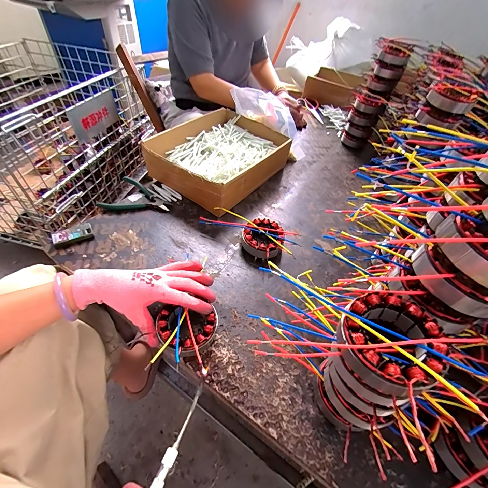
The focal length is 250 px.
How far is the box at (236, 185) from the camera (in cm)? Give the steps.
Edge pixels: (141, 149), (291, 141)
Real size ≈ 39.2 cm
Size in the image = sqrt((291 - 141)^2 + (149 - 141)^2) = 150 px
Distance from the camera = focal length * real size / size in the image = 250 * 39.2 / 150 = 65.3 cm
